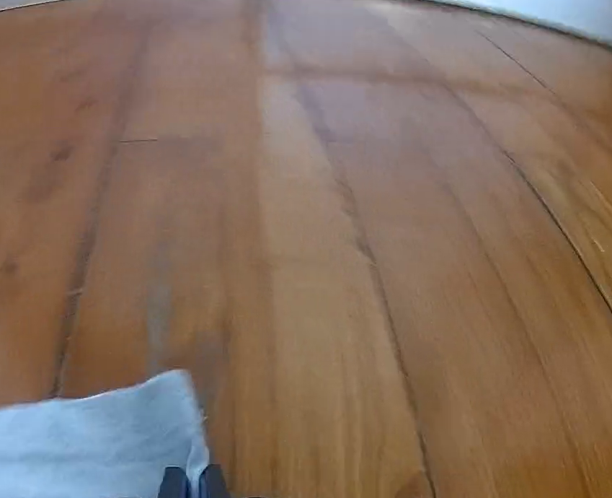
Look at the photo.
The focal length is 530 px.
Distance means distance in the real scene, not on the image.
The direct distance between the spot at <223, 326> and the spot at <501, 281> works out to 0.102m.
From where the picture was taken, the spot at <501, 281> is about 0.192m away.
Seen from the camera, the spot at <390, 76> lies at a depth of 0.346m.
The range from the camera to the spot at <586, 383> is 0.159m.
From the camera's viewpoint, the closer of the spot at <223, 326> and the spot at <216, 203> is the spot at <223, 326>.
